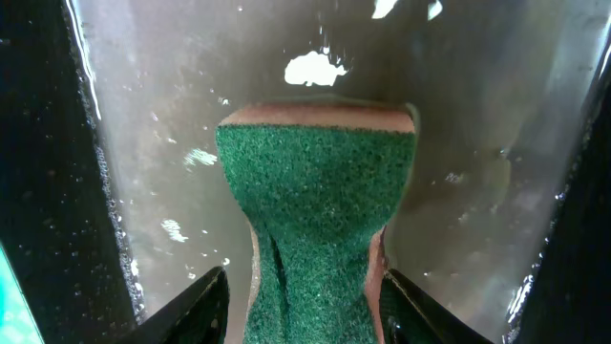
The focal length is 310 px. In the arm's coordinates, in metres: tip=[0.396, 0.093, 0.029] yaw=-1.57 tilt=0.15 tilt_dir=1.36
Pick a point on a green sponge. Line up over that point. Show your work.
Green sponge: at (315, 182)
Where the gripper would land: (302, 282)
Error right in the picture: about 0.003 m
Error up in the picture: about 0.033 m
Picture right, in the arm's axes = (cos(yaw), sin(yaw)) = (cos(-1.57), sin(-1.57)) = (0.001, -1.000)
Picture up, in the arm's axes = (-sin(yaw), cos(yaw)) = (1.000, 0.001)
Move = error right * picture right + error up * picture up = 0.003 * (0.001, -1.000) + 0.033 * (1.000, 0.001) = (0.033, -0.003) m
Goal = tip + move = (0.396, 0.093) + (0.033, -0.003) = (0.429, 0.090) m
Length of the move = sqrt(0.033^2 + (-0.003)^2) = 0.033 m
Lined up before the move (within 0.02 m)? 0.033 >= 0.02, so no
